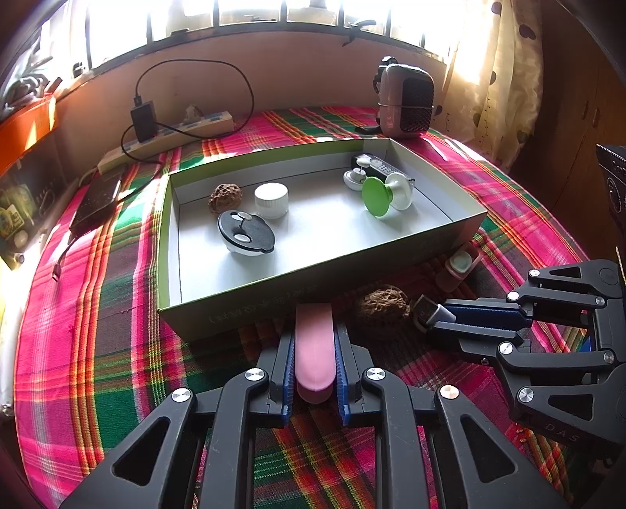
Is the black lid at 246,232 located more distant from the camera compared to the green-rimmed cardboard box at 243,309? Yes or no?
yes

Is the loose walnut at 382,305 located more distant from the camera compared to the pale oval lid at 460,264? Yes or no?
no

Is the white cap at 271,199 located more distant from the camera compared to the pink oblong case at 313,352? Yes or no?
yes

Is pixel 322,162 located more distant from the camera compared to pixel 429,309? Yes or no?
yes

